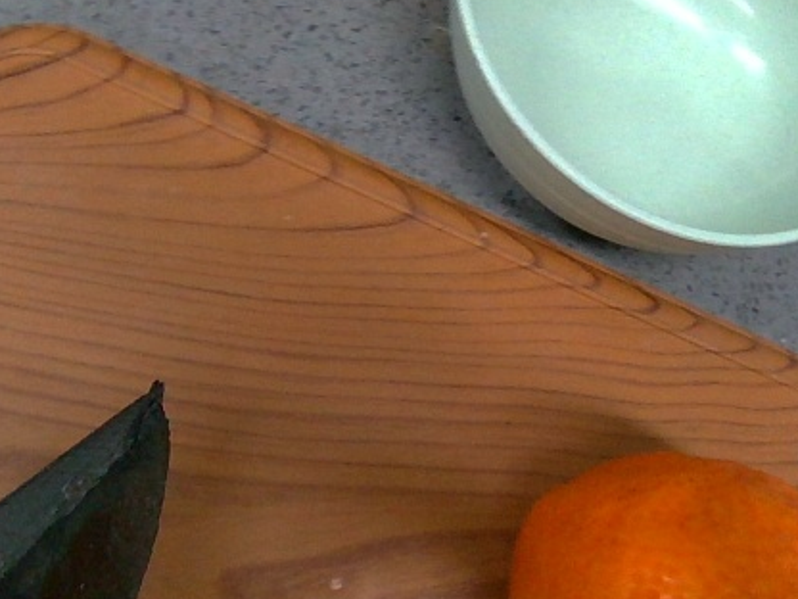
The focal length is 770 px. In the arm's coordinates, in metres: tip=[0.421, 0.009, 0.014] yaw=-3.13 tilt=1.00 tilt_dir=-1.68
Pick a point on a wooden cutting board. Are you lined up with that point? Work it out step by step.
Wooden cutting board: pixel (71, 227)
Spot straight below the gripper: (367, 540)
Offset right in the picture ≈ -0.082 m
Offset up in the picture ≈ 0.073 m
Picture right, in the arm's axes = (cos(yaw), sin(yaw)) = (cos(-3.13), sin(-3.13)) = (-1.000, -0.012)
Picture up, in the arm's axes = (-sin(yaw), cos(yaw)) = (0.012, -1.000)
Move = offset right × picture right + offset up × picture up = -0.082 × (-1.000, -0.012) + 0.073 × (0.012, -1.000) = (0.083, -0.072) m
Goal = tip + move = (0.421, 0.009) + (0.083, -0.072) = (0.504, -0.063) m
Distance to move = √(0.083² + (-0.072)²) = 0.110 m
Lined up (within 0.02 m)? 0.110 ≥ 0.02, so no
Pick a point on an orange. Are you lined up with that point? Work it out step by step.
Orange: pixel (672, 592)
Spot straight below the gripper: (367, 540)
Offset right in the picture ≈ 0.045 m
Offset up in the picture ≈ -0.017 m
Picture right, in the arm's axes = (cos(yaw), sin(yaw)) = (cos(-3.13), sin(-3.13)) = (-1.000, -0.012)
Picture up, in the arm's axes = (-sin(yaw), cos(yaw)) = (0.012, -1.000)
Move = offset right × picture right + offset up × picture up = 0.045 × (-1.000, -0.012) + (-0.017) × (0.012, -1.000) = (-0.045, 0.016) m
Goal = tip + move = (0.421, 0.009) + (-0.045, 0.016) = (0.376, 0.025) m
Distance to move = √((-0.045)² + 0.016²) = 0.048 m
Lined up (within 0.02 m)? 0.048 ≥ 0.02, so no
